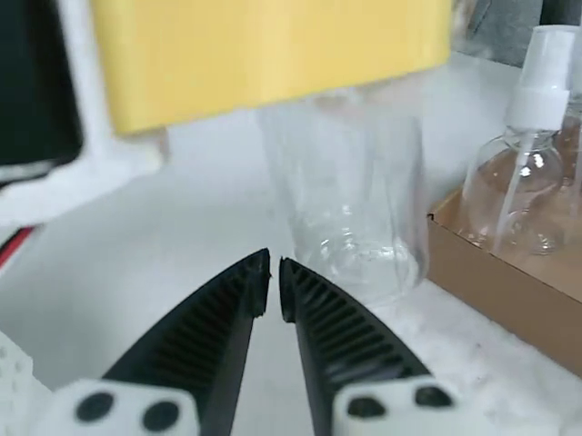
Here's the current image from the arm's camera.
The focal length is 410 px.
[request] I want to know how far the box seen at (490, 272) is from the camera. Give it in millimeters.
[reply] The camera is 250 millimeters from the box seen at (490, 272).
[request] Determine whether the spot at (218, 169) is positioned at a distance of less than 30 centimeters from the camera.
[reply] Nope
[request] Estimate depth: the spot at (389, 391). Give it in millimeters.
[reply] It's roughly 78 millimeters from the lens.
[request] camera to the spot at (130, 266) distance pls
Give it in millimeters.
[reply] 309 millimeters or so.
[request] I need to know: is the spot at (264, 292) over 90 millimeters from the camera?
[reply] Yep
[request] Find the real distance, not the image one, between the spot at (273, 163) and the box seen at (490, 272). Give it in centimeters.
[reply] It's about 22.2 centimeters.
